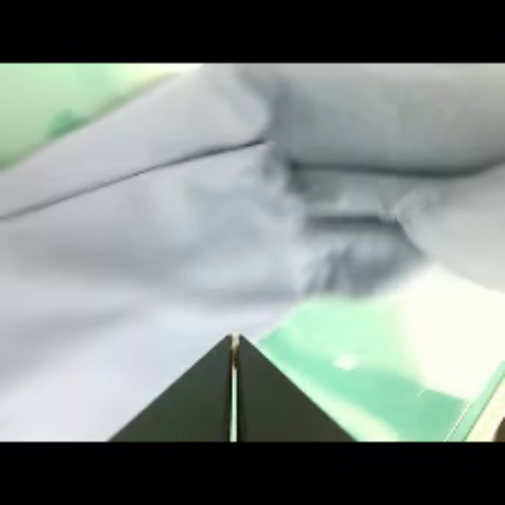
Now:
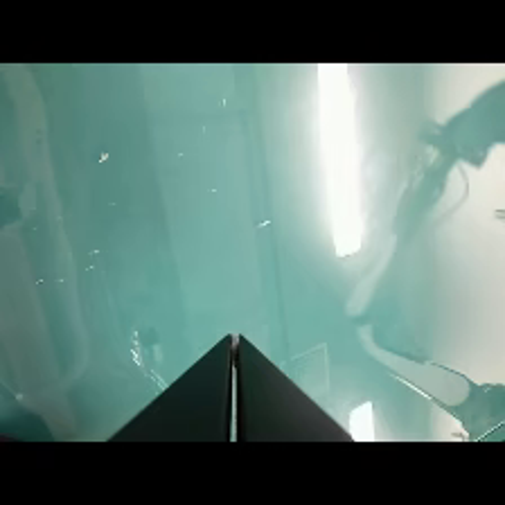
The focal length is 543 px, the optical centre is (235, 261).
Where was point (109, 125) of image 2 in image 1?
out of view
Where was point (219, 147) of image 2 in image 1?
out of view
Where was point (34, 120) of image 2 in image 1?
out of view
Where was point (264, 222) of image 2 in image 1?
out of view
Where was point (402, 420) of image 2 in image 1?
out of view
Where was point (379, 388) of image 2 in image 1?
out of view
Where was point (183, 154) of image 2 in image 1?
out of view
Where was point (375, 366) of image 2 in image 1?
out of view
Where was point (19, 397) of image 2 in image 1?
out of view
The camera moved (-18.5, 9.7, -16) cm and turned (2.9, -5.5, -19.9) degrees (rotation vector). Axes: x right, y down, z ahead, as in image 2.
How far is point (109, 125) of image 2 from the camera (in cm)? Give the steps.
Same point in image 1: out of view, so can't triangulate
Estimated depth ~ 35.5 cm
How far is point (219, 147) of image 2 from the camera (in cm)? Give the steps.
Same point in image 1: out of view, so can't triangulate
Estimated depth ~ 39.6 cm
